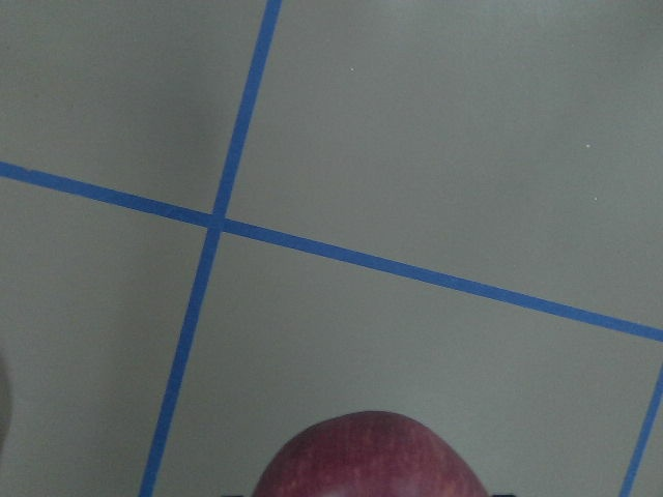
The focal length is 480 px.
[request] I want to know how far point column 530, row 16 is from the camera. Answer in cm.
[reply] It's 37.2 centimeters away.
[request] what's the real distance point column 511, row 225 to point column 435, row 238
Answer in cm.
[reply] My estimate is 6.4 centimeters.
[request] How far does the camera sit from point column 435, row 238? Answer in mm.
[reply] It's about 381 millimeters away.
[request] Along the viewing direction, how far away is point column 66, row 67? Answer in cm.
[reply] It's about 33.2 centimeters away.
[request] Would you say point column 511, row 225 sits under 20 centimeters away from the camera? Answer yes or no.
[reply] No
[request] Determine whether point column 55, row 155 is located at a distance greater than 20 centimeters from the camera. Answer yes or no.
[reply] Yes
